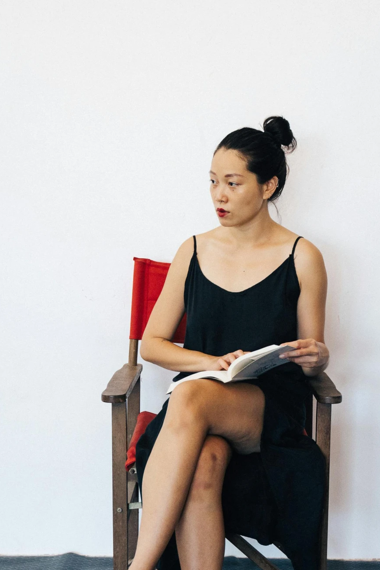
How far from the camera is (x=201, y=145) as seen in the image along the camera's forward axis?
244 centimetres

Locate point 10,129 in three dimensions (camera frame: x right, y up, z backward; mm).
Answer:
(-555, 478, -2467)

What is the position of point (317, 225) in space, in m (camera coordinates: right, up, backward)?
(0.41, 0.19, -2.45)

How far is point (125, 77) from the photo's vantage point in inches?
96.0

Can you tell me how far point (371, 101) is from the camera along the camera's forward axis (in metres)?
2.40

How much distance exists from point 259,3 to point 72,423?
1.45 meters

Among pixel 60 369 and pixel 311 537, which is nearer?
pixel 311 537

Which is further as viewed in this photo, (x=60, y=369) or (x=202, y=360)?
(x=60, y=369)

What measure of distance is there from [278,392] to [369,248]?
66 centimetres

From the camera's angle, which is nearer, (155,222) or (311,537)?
(311,537)

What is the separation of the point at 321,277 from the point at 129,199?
684 mm

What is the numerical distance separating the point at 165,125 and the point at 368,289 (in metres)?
0.82

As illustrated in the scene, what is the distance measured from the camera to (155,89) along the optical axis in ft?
8.00

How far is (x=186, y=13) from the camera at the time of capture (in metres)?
2.42

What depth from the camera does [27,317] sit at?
252cm

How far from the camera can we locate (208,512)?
182cm

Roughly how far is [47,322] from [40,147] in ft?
1.80

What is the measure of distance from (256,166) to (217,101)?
1.40 ft

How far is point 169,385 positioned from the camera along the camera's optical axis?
2.54 metres

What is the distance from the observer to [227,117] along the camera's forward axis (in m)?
2.43

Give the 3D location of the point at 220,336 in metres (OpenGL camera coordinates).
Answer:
(0.09, -0.14, -2.16)
